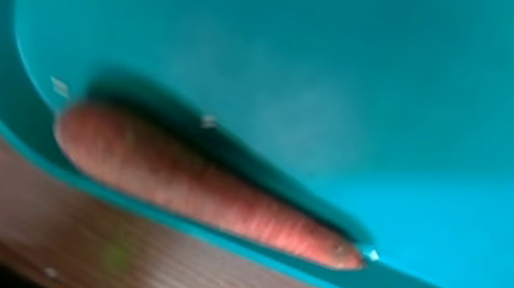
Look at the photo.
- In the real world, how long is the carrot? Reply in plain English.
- My estimate is 12.6 cm.
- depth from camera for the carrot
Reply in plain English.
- It's about 16.6 cm away.
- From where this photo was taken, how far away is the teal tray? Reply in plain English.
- It's about 15.8 cm away.
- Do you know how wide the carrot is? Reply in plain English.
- It's about 2.2 cm across.
